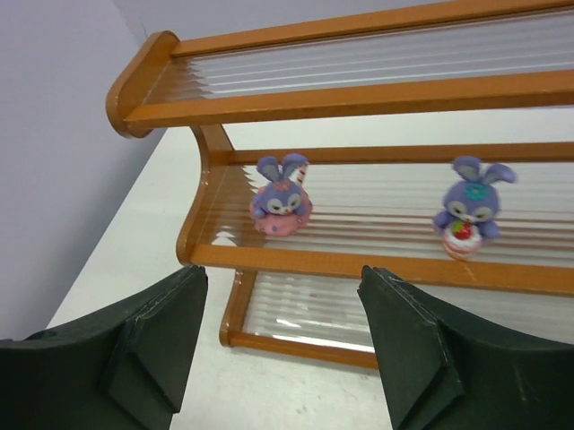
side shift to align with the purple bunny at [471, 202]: Right 13.2 cm.
